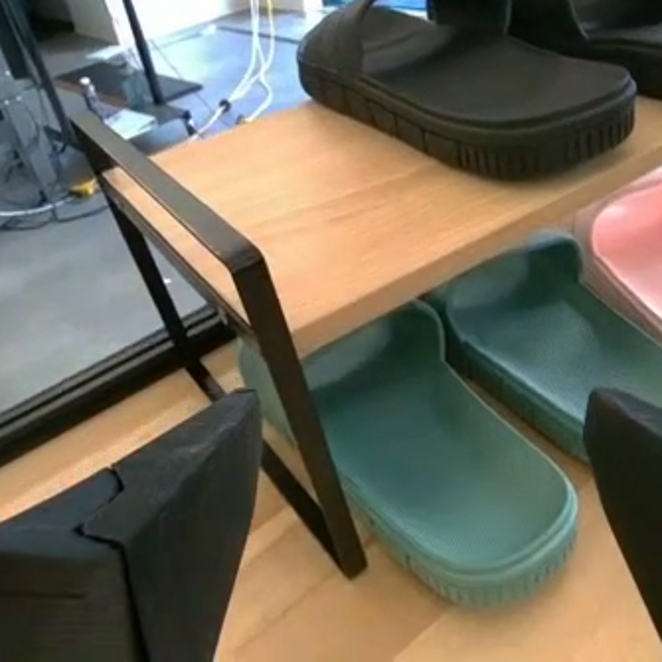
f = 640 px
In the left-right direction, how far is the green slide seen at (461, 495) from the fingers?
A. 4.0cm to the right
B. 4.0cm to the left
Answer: A. 4.0cm to the right
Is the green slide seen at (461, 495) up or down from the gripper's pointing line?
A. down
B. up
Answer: A. down
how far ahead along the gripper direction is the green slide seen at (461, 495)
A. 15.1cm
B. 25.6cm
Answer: A. 15.1cm
